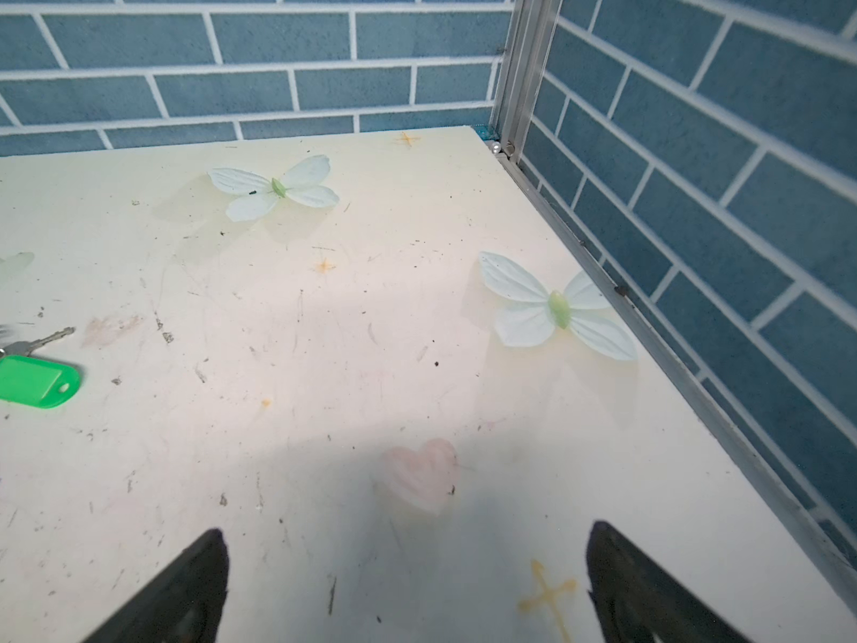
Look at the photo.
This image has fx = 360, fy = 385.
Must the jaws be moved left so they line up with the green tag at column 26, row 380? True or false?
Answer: True.
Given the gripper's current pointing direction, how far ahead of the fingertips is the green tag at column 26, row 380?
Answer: The green tag at column 26, row 380 is 97 mm ahead.
